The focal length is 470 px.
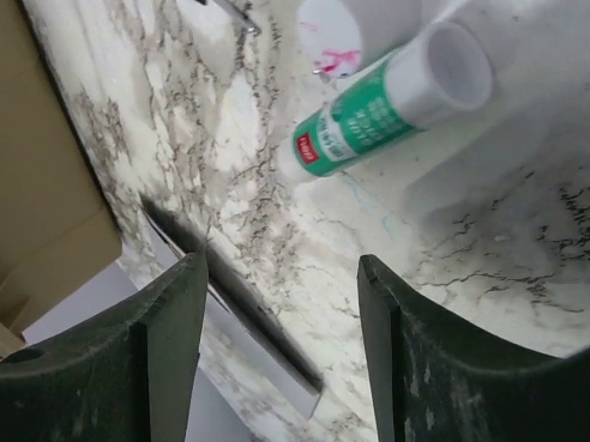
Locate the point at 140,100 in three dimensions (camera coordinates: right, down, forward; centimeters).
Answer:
(-8.8, -7.0, 26.8)

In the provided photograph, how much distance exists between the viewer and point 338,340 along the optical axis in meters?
0.262

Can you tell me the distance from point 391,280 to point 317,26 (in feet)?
0.204

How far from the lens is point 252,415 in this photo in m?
0.679

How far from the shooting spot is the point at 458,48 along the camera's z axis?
9.7cm

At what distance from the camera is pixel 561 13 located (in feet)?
0.274

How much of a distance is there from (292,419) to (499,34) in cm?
46.4

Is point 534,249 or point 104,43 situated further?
point 104,43

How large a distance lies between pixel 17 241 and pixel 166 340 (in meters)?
0.423

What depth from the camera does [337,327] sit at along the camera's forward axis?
0.252 metres

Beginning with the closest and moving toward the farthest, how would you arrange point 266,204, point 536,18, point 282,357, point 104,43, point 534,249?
1. point 536,18
2. point 534,249
3. point 266,204
4. point 104,43
5. point 282,357

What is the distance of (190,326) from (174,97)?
0.462 ft

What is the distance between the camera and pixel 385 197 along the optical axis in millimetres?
155

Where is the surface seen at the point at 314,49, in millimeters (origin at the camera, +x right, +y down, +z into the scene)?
(5, -40, 108)

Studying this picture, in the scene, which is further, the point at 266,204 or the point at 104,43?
the point at 104,43

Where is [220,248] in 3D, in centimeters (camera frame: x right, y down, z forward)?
(-5.1, 1.9, 32.2)

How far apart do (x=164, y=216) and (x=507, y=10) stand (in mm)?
330

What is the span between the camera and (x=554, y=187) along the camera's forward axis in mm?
106

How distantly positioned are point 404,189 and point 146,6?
0.451 feet

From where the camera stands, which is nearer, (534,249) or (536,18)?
(536,18)

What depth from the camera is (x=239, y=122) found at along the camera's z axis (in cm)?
19.9

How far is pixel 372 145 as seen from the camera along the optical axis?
11.6cm

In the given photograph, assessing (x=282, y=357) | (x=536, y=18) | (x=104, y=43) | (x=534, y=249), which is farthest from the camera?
(x=282, y=357)
